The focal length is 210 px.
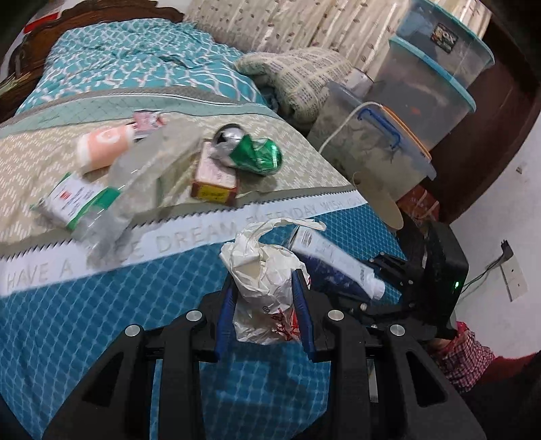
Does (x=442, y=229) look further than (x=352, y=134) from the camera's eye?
No

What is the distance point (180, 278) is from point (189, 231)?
0.184 ft

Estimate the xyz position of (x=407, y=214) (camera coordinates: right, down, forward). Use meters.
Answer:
(0.941, -0.089, 1.135)

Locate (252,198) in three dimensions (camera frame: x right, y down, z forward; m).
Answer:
(-0.018, -0.040, 0.290)

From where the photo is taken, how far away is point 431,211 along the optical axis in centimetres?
103.7

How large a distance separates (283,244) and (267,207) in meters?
0.063

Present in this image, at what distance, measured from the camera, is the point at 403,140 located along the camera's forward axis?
0.473 meters

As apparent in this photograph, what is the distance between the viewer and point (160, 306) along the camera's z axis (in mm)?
156

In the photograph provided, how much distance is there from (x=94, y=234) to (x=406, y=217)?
52.48 inches

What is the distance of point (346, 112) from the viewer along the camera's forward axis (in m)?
0.565

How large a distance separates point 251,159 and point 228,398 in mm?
267

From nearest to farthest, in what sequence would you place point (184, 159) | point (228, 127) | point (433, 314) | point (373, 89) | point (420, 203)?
point (433, 314) < point (184, 159) < point (228, 127) < point (373, 89) < point (420, 203)

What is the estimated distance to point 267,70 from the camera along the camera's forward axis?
594 mm

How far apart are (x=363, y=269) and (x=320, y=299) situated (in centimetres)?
16.0

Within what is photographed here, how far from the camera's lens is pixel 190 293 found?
175mm

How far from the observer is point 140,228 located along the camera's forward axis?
19.1 centimetres

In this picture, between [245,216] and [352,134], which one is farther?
[352,134]

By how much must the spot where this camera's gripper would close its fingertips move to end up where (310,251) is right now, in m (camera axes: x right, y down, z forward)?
(0.044, -0.011, 0.070)

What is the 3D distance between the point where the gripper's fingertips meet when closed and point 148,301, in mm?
109

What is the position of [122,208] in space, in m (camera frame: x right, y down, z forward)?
(-0.125, -0.017, 0.151)

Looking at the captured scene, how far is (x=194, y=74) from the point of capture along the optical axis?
1.991 feet

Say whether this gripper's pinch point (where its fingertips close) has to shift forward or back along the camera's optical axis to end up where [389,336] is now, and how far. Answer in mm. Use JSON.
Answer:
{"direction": "back", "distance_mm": 73}

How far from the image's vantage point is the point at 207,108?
45.1 centimetres

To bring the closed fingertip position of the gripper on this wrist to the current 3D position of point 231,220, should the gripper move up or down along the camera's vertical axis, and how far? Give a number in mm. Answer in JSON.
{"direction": "up", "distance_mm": 43}

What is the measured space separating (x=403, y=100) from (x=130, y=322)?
827 mm

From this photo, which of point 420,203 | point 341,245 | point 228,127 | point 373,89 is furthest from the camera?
point 420,203

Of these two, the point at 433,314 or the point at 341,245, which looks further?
the point at 341,245
